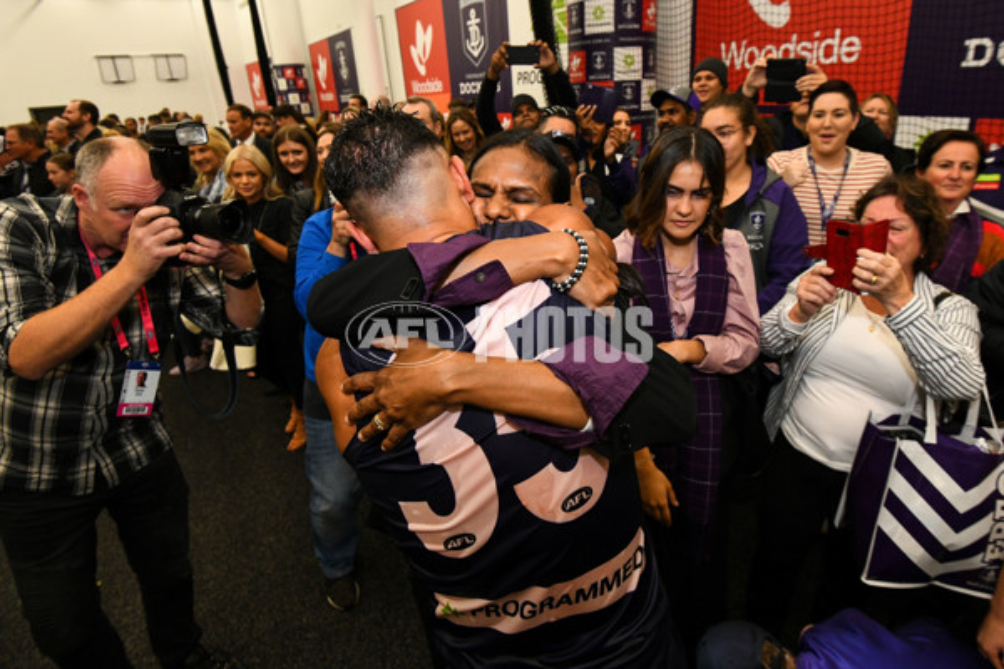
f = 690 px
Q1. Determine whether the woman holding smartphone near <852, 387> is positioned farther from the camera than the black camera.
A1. Yes

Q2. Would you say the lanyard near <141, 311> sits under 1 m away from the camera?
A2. No

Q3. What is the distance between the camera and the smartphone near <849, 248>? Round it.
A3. The depth of the smartphone near <849, 248> is 1.2 m.

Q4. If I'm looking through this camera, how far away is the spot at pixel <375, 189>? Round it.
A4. The estimated depth of the spot at pixel <375, 189> from the camera is 0.9 m.

